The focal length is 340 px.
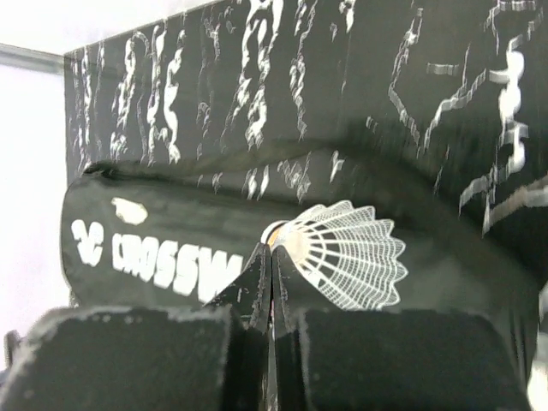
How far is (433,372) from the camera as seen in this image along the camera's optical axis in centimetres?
3.0

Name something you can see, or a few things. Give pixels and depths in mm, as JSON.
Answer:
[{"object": "shuttlecock", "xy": [347, 253], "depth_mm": 186}, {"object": "bag", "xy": [154, 248], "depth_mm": 396}]

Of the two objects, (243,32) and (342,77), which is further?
(243,32)

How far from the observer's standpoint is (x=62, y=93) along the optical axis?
635 millimetres

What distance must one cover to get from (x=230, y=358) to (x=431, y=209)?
167 millimetres

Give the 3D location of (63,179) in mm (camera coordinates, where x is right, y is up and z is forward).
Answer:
(-426, 59, 662)

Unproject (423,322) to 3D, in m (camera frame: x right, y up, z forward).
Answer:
(0.015, -0.011, 0.034)

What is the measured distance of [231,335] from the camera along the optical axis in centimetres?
3.9

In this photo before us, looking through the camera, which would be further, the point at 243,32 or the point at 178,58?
the point at 178,58

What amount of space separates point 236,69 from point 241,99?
2.7cm

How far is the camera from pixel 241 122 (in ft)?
0.94

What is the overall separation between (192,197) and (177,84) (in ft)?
0.40

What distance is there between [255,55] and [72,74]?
1.529 ft

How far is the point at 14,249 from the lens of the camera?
631mm

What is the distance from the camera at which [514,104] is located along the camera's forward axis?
0.515 feet

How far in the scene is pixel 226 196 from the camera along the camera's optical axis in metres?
0.30

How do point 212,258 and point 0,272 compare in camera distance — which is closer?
point 212,258

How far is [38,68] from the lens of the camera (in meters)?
0.60
